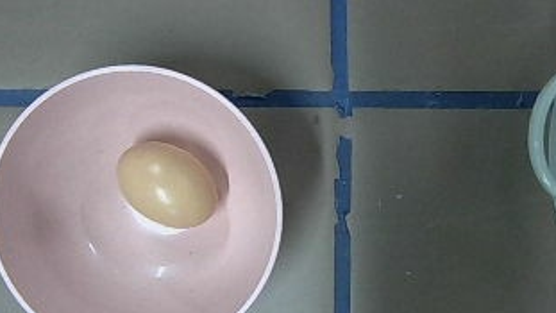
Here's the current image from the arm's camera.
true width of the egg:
4 cm
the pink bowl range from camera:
47 cm
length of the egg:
6 cm
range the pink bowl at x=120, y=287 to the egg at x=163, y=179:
7 cm
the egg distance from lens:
45 cm
